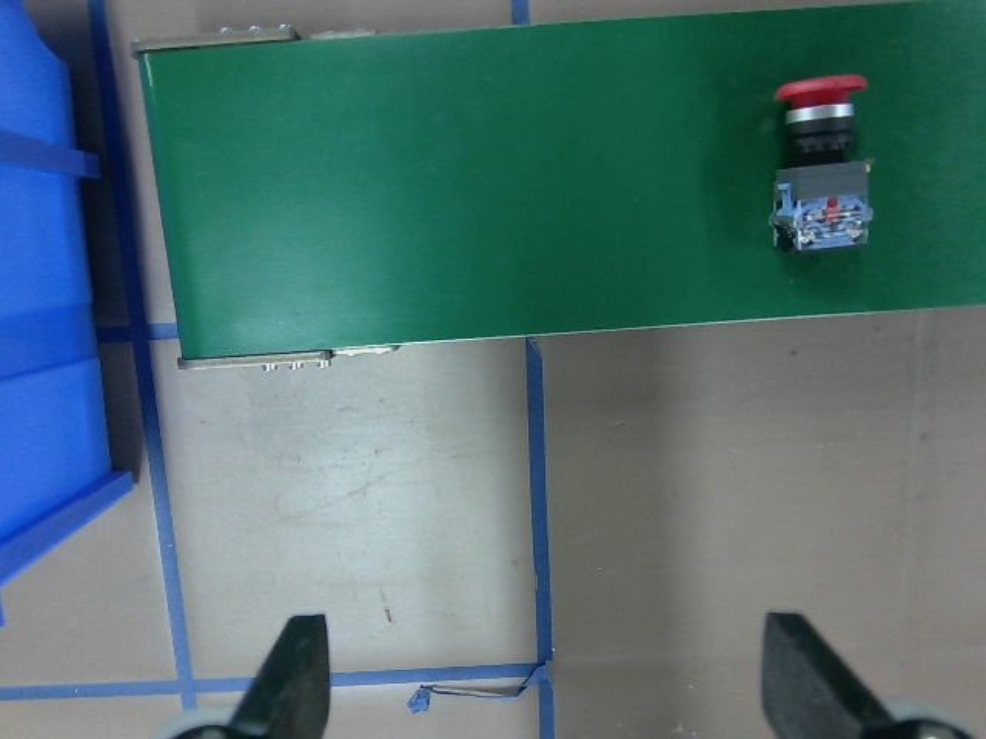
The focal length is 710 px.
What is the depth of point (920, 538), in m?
0.461
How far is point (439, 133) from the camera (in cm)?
34.7
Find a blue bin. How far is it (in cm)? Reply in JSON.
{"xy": [59, 484], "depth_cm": 38.1}
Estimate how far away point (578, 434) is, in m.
0.446
